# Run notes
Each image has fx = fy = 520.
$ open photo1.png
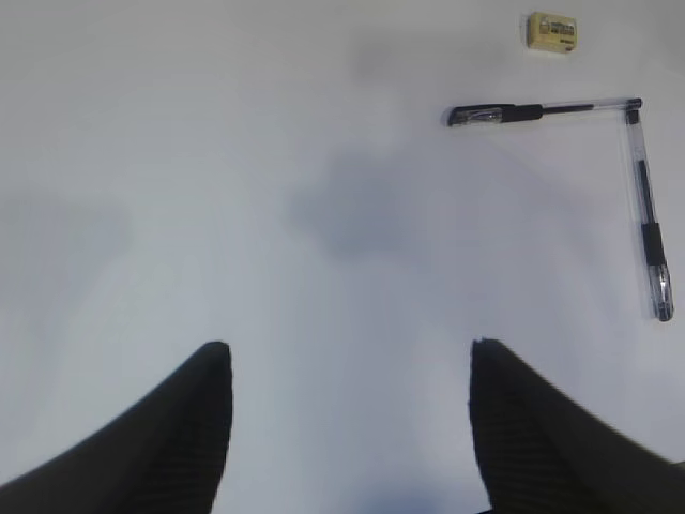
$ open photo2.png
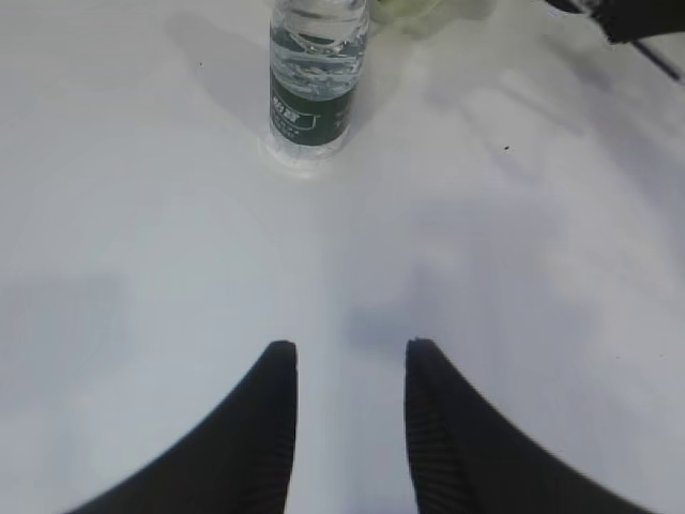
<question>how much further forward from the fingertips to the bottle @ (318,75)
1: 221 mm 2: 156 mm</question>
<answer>1: 221 mm</answer>
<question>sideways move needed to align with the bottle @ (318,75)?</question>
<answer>18 mm to the left.</answer>
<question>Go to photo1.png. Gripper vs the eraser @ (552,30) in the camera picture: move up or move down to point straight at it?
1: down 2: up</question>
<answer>2: up</answer>
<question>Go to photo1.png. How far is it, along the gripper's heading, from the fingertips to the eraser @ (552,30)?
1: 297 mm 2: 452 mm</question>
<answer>1: 297 mm</answer>
